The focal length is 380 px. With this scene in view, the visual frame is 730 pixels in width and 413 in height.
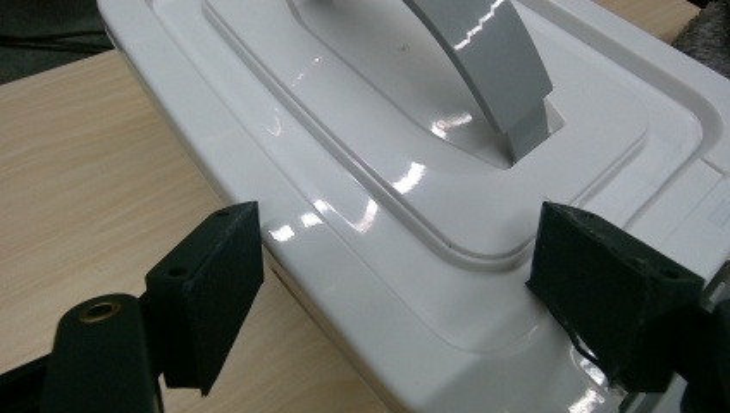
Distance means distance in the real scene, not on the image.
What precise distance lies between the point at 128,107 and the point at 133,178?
7.3 cm

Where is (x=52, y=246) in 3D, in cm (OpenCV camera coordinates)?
(-20.1, 2.6, 23.8)

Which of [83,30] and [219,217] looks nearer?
[219,217]

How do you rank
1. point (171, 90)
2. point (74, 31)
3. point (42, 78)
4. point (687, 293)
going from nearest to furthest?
point (687, 293)
point (171, 90)
point (42, 78)
point (74, 31)

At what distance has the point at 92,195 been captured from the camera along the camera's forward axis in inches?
10.13

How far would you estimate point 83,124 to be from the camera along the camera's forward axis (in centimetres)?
28.9

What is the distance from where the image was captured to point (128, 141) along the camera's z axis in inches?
11.09

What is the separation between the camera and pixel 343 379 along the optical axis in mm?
205

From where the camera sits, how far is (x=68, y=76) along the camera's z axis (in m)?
0.314

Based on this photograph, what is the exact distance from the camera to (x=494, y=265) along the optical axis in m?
0.116

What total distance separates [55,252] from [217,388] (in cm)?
14.1

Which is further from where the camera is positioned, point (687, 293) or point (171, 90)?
point (171, 90)

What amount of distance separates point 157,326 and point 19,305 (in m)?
0.230

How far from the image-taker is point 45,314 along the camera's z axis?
0.217 meters

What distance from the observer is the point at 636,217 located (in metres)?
0.139

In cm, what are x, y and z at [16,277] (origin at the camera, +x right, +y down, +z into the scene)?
(-21.4, 4.4, 22.7)

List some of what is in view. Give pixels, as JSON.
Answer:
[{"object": "handle", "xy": [491, 59]}]

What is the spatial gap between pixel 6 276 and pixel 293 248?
0.778 ft
